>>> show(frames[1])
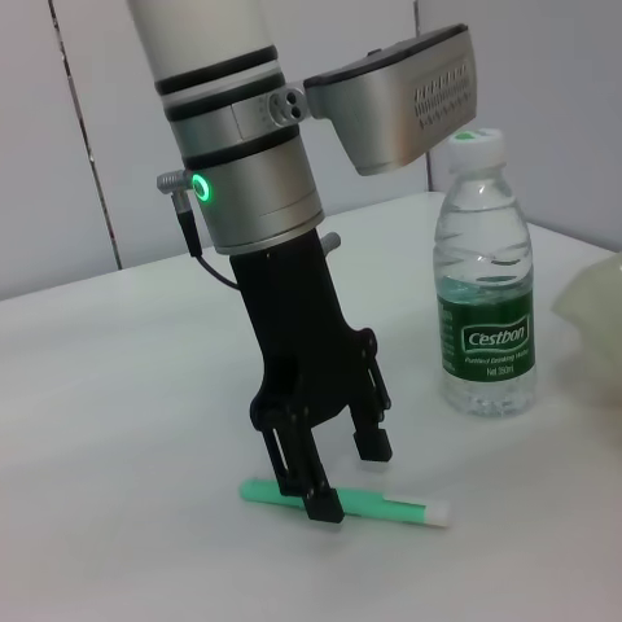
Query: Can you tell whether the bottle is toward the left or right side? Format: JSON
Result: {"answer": "right"}
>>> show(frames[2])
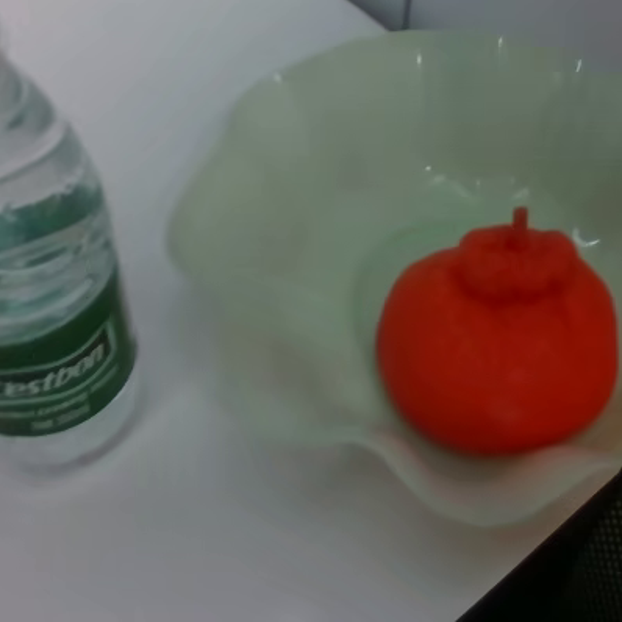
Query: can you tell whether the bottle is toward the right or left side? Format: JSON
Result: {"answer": "left"}
